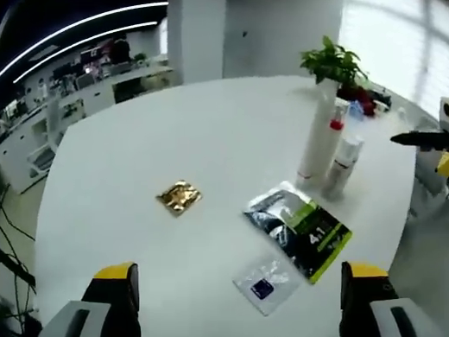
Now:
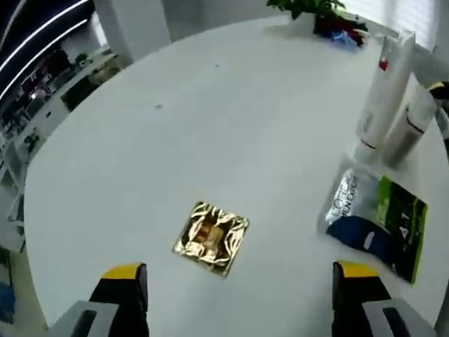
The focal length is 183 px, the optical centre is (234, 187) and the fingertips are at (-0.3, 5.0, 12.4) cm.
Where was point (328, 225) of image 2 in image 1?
[248, 212]
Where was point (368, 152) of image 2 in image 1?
[301, 180]
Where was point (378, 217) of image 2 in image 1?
[290, 221]
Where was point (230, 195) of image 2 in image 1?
[203, 180]
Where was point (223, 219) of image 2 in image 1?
[189, 191]
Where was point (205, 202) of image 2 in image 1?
[184, 180]
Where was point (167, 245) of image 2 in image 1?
[153, 194]
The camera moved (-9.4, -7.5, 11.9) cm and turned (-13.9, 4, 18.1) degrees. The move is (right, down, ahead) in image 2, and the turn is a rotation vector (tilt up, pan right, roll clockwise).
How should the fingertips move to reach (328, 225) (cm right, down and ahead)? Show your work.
Same point in image 1: (248, 212)
Lens distortion: too large to triangulate
Depth by eye ≈ 16.7 cm
Right of the camera ≈ 9.7 cm
Down from the camera ≈ 4.0 cm
Offset = (right, down, depth) − fingertips = (9.7, 4.0, 16.7) − (-0.3, 5.0, 12.4) = (10.0, -1.0, 4.3) cm
Is that point where the fingertips would close? no
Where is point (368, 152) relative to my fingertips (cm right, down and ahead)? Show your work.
Same point in image 1: (301, 180)
Lens distortion: too large to triangulate
Depth by eye ≈ 18.7 cm
Right of the camera ≈ 17.3 cm
Down from the camera ≈ -4.5 cm
Offset = (right, down, depth) − fingertips = (17.3, -4.5, 18.7) − (-0.3, 5.0, 12.4) = (17.6, -9.5, 6.3) cm
Is that point where the fingertips would close? no
